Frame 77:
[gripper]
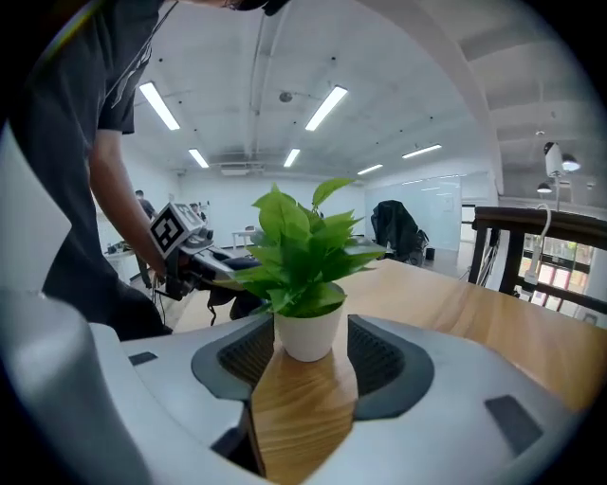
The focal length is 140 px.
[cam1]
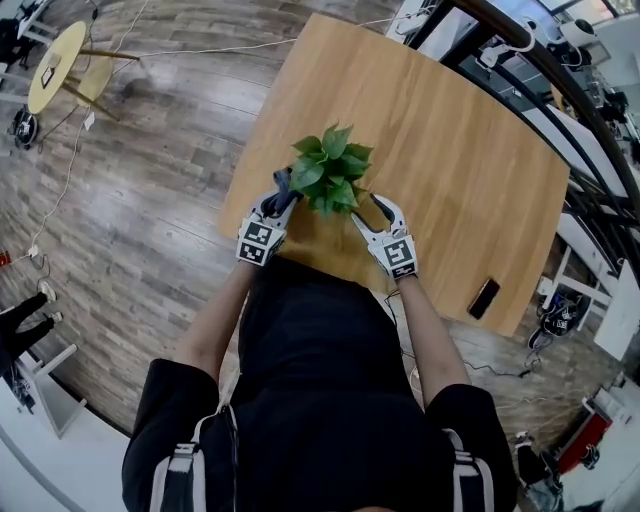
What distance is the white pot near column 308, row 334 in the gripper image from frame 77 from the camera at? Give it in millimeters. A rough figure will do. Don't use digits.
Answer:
One hundred seventy-eight millimetres.
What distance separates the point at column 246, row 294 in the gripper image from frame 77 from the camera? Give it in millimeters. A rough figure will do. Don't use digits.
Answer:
Two hundred thirty-nine millimetres.
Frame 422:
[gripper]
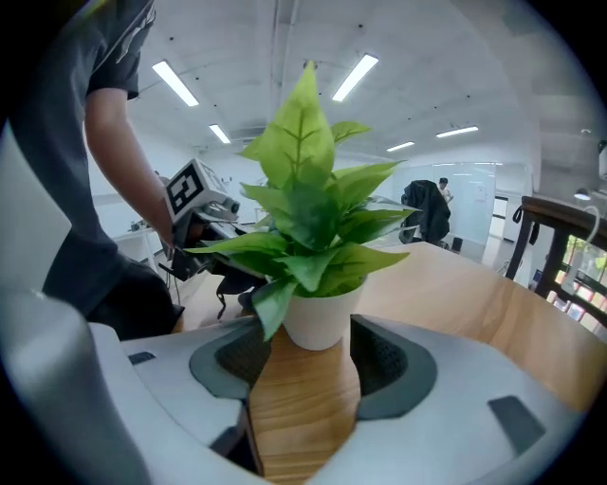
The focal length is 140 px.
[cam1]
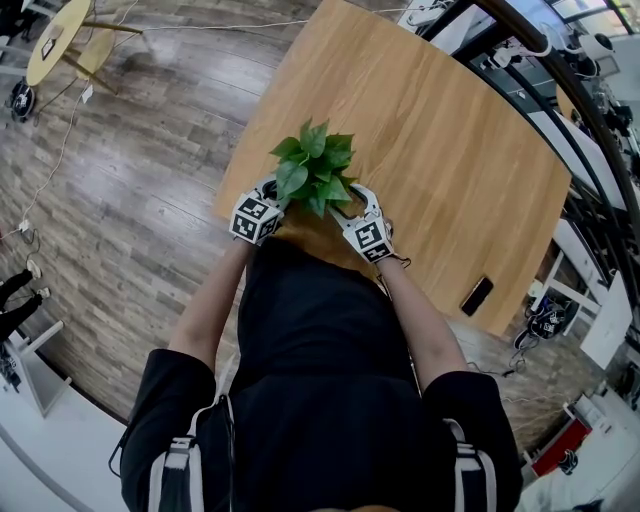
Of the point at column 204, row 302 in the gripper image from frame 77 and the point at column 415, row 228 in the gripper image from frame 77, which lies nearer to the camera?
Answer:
The point at column 204, row 302 in the gripper image from frame 77.
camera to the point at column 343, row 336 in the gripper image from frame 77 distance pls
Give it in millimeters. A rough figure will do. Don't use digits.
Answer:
Two hundred fifty-two millimetres.
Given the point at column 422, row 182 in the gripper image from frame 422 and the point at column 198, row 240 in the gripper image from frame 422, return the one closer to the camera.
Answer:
The point at column 198, row 240 in the gripper image from frame 422.
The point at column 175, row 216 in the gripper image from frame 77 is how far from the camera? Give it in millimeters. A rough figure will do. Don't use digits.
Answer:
One hundred seventy-seven millimetres.
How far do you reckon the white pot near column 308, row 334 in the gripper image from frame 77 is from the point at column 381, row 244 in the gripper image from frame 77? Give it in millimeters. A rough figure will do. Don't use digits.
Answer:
One thousand nine hundred forty-four millimetres.
